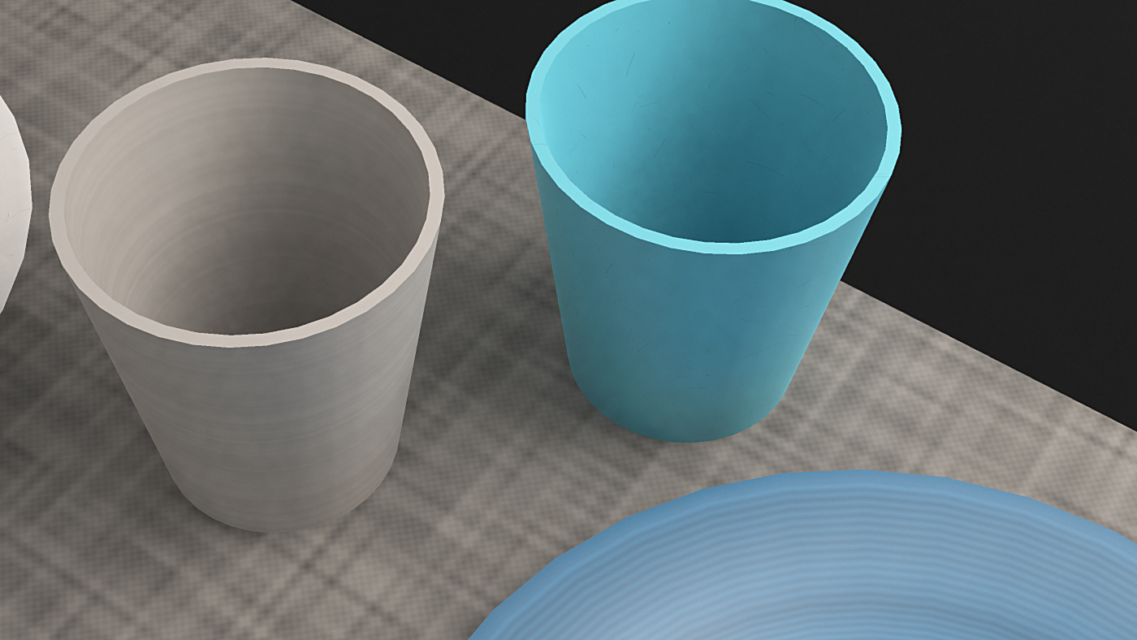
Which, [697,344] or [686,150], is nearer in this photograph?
[697,344]

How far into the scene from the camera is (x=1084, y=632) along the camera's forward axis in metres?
0.41

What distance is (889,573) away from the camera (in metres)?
0.42

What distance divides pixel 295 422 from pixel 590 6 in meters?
0.66

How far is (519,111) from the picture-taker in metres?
1.12

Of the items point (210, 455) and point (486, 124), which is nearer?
point (210, 455)

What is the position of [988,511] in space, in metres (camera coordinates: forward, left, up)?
(0.424, -0.096, -0.044)

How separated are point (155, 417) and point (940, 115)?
0.60 m

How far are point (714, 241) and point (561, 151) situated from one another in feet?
0.21

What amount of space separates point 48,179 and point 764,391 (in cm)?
20.2

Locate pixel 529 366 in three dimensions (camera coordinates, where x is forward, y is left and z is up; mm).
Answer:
(466, 10, -12)

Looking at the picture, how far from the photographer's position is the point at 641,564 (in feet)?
1.35

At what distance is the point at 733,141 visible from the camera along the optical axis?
455 mm

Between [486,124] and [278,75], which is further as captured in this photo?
[486,124]

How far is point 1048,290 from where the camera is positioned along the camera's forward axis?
95.9 centimetres

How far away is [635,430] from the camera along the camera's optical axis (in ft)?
1.49

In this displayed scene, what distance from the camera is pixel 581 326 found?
431mm
